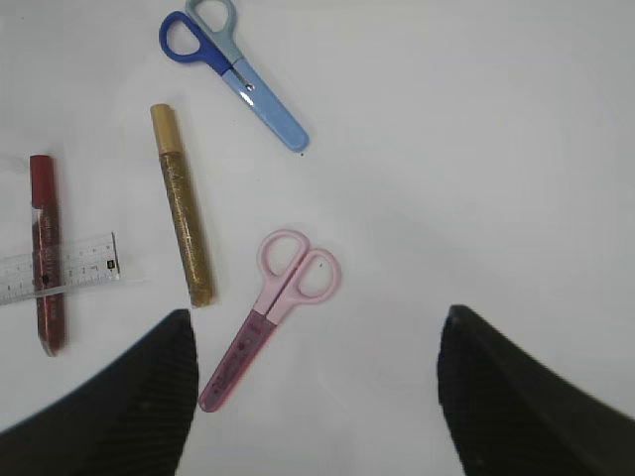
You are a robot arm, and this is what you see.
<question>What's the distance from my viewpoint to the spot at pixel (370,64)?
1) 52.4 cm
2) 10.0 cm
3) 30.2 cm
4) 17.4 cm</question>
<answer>3</answer>
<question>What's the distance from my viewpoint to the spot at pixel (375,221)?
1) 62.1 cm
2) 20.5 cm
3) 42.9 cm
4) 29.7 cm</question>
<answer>4</answer>
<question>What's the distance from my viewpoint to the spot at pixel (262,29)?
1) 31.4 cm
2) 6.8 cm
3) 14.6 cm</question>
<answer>1</answer>
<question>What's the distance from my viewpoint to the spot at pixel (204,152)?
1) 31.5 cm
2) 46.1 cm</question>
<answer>1</answer>
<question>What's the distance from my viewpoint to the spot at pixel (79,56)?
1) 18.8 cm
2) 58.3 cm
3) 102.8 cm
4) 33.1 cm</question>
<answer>4</answer>
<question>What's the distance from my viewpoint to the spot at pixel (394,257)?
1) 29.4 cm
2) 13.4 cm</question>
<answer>1</answer>
